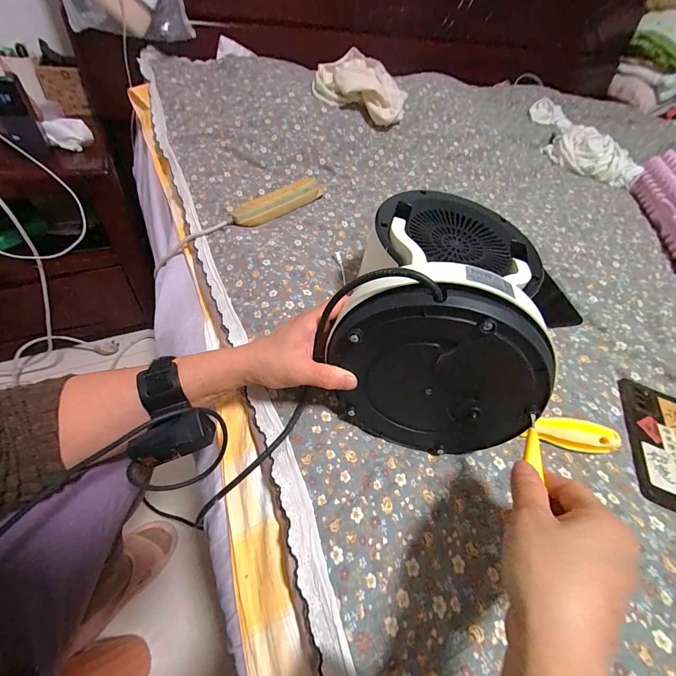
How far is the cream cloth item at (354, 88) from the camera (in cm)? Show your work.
Endpoints: (318, 65), (404, 104)
Actual size ≈ 20.6 cm
Size in pixels = √((404 − 318)² + (104 − 65)²) = 94 px
Focal length ≈ 330 px
Depth = focal length × actual size ÷ size in pixels = 330 × 20.6 ÷ 94 = 72.3 cm
